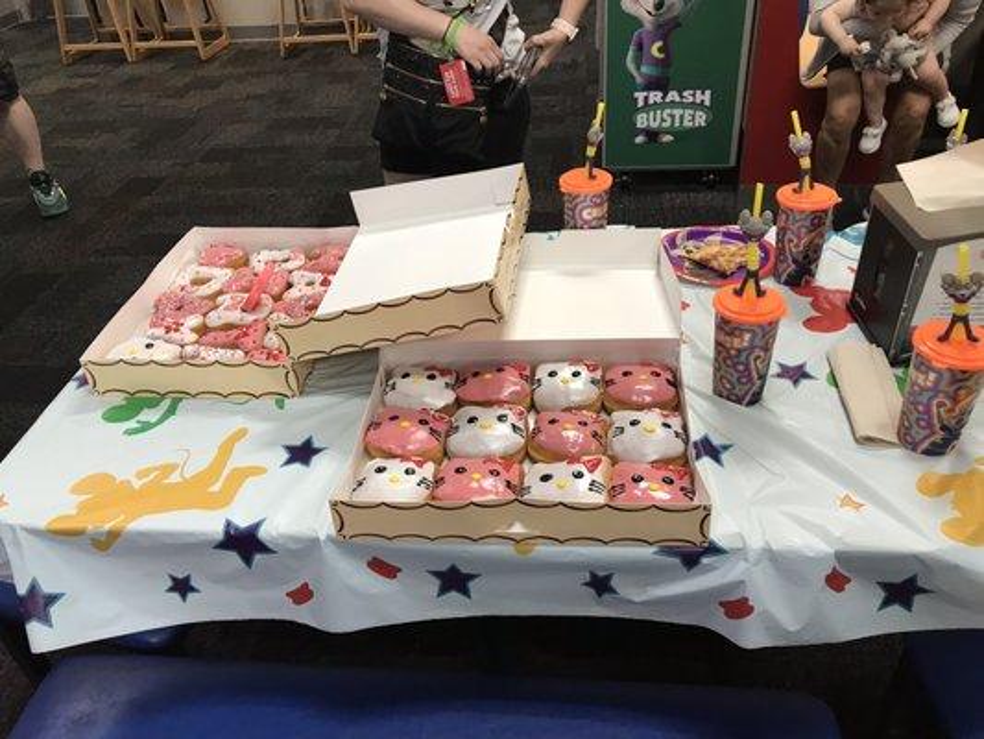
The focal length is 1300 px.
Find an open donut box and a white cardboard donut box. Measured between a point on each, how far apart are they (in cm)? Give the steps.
Open donut box: pixel (370, 290), depth ≈ 137.7 cm
White cardboard donut box: pixel (538, 329), depth ≈ 140.5 cm
Gap in the image plane ≈ 18.3 cm
Depth gap = 140.5 - 137.7 = 2.8 cm
Straight-line distance = √(gap in the image plane² + depth gap²) = √(18.3² + 2.8²) = 18.5 cm
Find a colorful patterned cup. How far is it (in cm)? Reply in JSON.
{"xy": [744, 342], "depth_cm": 129.1}
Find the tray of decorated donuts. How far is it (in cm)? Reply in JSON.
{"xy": [538, 420], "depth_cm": 132.1}
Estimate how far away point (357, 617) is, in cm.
128.5
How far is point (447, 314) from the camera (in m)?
1.29
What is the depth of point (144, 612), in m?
1.31
